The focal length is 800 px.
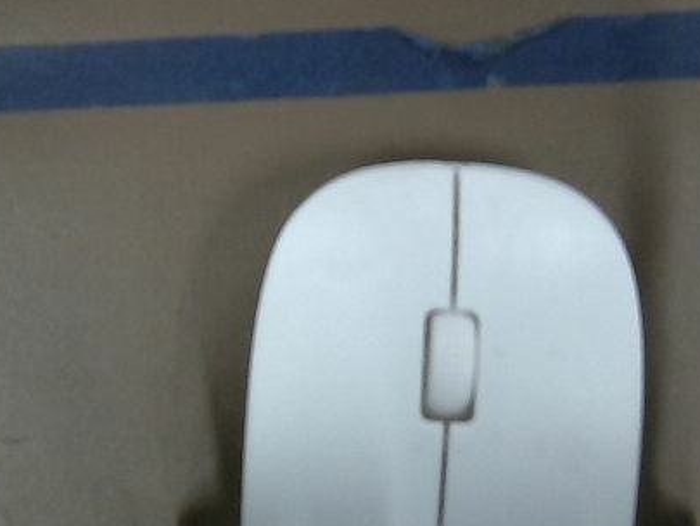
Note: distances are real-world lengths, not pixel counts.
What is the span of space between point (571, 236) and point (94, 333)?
8.1 cm

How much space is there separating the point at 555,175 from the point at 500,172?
0.035ft

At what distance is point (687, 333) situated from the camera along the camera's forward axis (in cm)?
13.4

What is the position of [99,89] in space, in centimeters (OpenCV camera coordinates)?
(-4.0, -2.8, 12.9)

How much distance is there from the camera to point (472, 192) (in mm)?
124

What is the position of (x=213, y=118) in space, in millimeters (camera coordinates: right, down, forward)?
(-22, -23, 129)

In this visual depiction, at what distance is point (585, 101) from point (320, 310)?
53 mm

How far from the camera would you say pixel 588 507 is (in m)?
0.131

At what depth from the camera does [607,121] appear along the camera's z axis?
127mm

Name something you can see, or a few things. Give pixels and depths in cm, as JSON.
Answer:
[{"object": "mouse", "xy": [443, 423], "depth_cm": 12.9}]

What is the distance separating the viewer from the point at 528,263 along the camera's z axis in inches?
4.93

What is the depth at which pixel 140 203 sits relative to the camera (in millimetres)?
133

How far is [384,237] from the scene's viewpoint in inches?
4.94

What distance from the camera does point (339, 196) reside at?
12.5cm

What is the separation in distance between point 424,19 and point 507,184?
28mm
